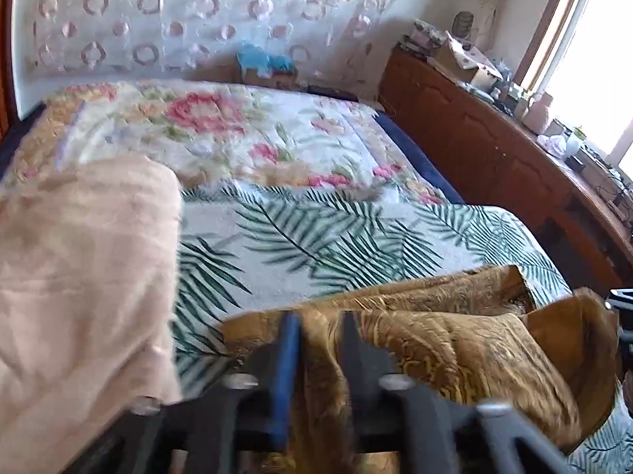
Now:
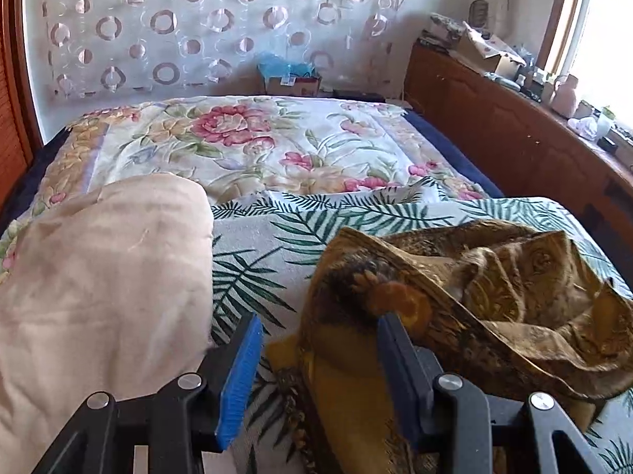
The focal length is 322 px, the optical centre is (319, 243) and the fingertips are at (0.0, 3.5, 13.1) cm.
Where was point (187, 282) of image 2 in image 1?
[155, 259]
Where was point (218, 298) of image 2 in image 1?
[181, 276]
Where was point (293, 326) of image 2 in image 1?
[247, 306]
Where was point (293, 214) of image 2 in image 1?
[256, 204]
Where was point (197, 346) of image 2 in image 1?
[162, 317]
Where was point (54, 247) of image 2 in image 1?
[34, 219]
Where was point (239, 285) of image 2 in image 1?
[201, 265]
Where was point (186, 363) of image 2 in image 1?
[151, 333]
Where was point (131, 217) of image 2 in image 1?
[107, 196]
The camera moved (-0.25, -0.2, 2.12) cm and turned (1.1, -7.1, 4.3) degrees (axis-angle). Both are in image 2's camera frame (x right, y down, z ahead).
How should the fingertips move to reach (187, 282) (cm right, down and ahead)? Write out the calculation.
Match in image 1: (155, 259)
Lens distortion: too large to triangulate
Depth by eye ≈ 17.8 cm
Right of the camera ≈ -7.8 cm
Down from the camera ≈ 2.3 cm
From the fingertips = (right, down, depth) − fingertips = (-7.8, 2.3, 17.8) − (0.0, 3.5, 13.1) = (-7.8, -1.2, 4.7) cm
If I closed now, would that point be between the fingertips? no
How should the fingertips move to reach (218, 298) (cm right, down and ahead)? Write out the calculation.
Match in image 1: (181, 276)
Lens distortion: too large to triangulate
Depth by eye ≈ 20.3 cm
Right of the camera ≈ -6.7 cm
Down from the camera ≈ 3.6 cm
From the fingertips = (right, down, depth) − fingertips = (-6.7, 3.6, 20.3) − (0.0, 3.5, 13.1) = (-6.7, 0.1, 7.2) cm
If I closed now, would that point be between the fingertips? no
